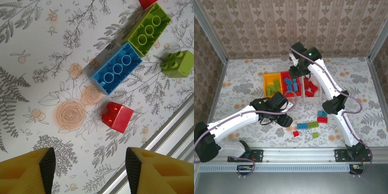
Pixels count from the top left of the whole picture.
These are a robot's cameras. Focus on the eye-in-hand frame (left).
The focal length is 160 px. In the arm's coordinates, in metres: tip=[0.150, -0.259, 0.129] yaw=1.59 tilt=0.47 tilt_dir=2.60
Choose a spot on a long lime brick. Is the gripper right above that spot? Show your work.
Long lime brick: pixel (146, 30)
Going straight down, the gripper lands at: (66, 118)
Gap right in the picture ~ 0.107 m
Gap up in the picture ~ 0.114 m
Picture right, in the arm's axes = (cos(yaw), sin(yaw)) = (cos(1.59), sin(1.59)) = (-0.019, 1.000)
Picture up, in the arm's axes = (-sin(yaw), cos(yaw)) = (-1.000, -0.019)
Move = gap right * picture right + gap up * picture up = 0.107 * (-0.019, 1.000) + 0.114 * (-1.000, -0.019) = (-0.116, 0.105) m
New position = tip + move = (0.150, -0.259) + (-0.116, 0.105) = (0.034, -0.154) m
Length of the move = sqrt((-0.116)**2 + 0.105**2) = 0.156 m
Lined up (within 0.02 m)? 0.156 >= 0.02, so no
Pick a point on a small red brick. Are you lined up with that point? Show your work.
Small red brick: pixel (117, 117)
Going straight down, the gripper lands at: (66, 118)
Gap right in the picture ~ 0.058 m
Gap up in the picture ~ 0.004 m
Picture right, in the arm's axes = (cos(yaw), sin(yaw)) = (cos(1.59), sin(1.59)) = (-0.019, 1.000)
Picture up, in the arm's axes = (-sin(yaw), cos(yaw)) = (-1.000, -0.019)
Move = gap right * picture right + gap up * picture up = 0.058 * (-0.019, 1.000) + 0.004 * (-1.000, -0.019) = (-0.005, 0.058) m
New position = tip + move = (0.150, -0.259) + (-0.005, 0.058) = (0.145, -0.201) m
Length of the move = sqrt((-0.005)**2 + 0.058**2) = 0.058 m
Lined up (within 0.02 m)? 0.058 >= 0.02, so no
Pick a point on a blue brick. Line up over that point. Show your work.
Blue brick: pixel (116, 68)
Going straight down, the gripper lands at: (66, 118)
Gap right in the picture ~ 0.063 m
Gap up in the picture ~ 0.063 m
Picture right, in the arm's axes = (cos(yaw), sin(yaw)) = (cos(1.59), sin(1.59)) = (-0.019, 1.000)
Picture up, in the arm's axes = (-sin(yaw), cos(yaw)) = (-1.000, -0.019)
Move = gap right * picture right + gap up * picture up = 0.063 * (-0.019, 1.000) + 0.063 * (-1.000, -0.019) = (-0.064, 0.062) m
New position = tip + move = (0.150, -0.259) + (-0.064, 0.062) = (0.086, -0.197) m
Length of the move = sqrt((-0.064)**2 + 0.062**2) = 0.089 m
Lined up before moving (within 0.02 m)? 0.089 >= 0.02, so no
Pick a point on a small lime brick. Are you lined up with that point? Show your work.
Small lime brick: pixel (178, 63)
Going straight down, the gripper lands at: (66, 118)
Gap right in the picture ~ 0.147 m
Gap up in the picture ~ 0.070 m
Picture right, in the arm's axes = (cos(yaw), sin(yaw)) = (cos(1.59), sin(1.59)) = (-0.019, 1.000)
Picture up, in the arm's axes = (-sin(yaw), cos(yaw)) = (-1.000, -0.019)
Move = gap right * picture right + gap up * picture up = 0.147 * (-0.019, 1.000) + 0.070 * (-1.000, -0.019) = (-0.073, 0.146) m
New position = tip + move = (0.150, -0.259) + (-0.073, 0.146) = (0.077, -0.113) m
Length of the move = sqrt((-0.073)**2 + 0.146**2) = 0.163 m
Lined up (within 0.02 m)? 0.163 >= 0.02, so no
